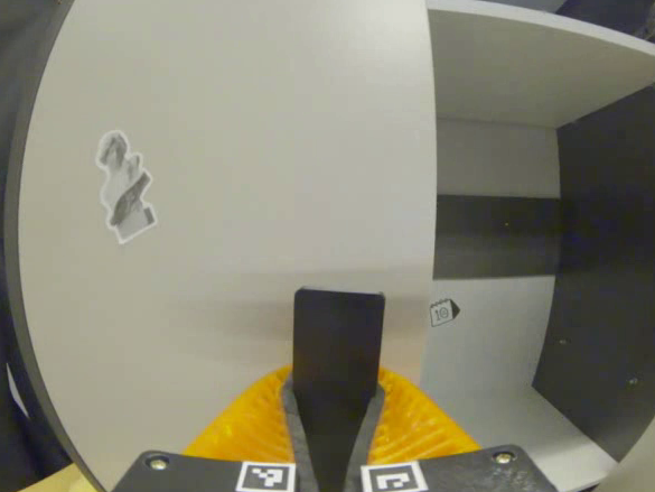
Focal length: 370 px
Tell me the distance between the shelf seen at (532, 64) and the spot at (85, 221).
about 34.0 cm
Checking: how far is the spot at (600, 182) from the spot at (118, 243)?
about 45.1 cm
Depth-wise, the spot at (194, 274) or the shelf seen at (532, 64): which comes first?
the spot at (194, 274)
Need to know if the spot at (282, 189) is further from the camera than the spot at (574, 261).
nope
